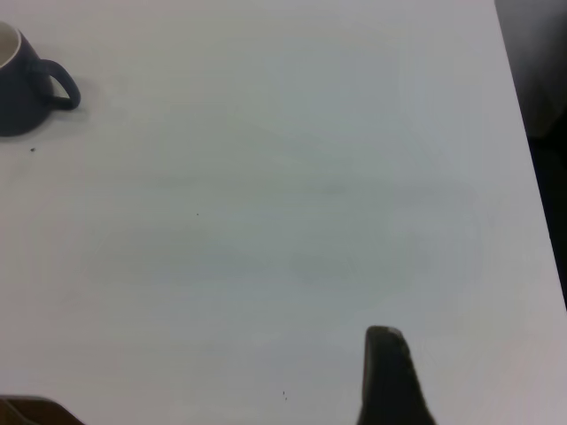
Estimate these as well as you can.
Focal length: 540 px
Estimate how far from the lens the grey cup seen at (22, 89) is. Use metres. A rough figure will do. Roughly 0.53 metres
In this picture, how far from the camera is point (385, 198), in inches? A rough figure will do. Roughly 21 inches
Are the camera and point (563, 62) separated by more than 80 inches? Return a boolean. False
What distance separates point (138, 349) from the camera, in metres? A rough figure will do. Roughly 0.46 metres
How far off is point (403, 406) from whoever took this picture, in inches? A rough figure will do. Roughly 4 inches
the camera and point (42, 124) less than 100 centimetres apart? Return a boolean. True
